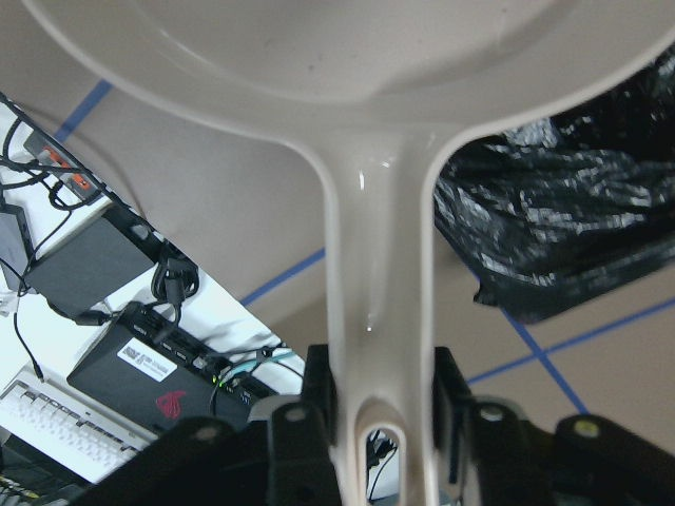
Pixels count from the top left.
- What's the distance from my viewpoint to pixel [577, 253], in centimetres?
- 35.5 centimetres.
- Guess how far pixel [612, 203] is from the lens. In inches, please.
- 13.7 inches.
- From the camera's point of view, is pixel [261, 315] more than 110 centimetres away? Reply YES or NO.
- NO.
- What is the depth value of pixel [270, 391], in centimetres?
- 73.8 centimetres.
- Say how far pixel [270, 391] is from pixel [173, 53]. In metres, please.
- 0.624 metres.
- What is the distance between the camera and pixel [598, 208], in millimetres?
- 348 millimetres.
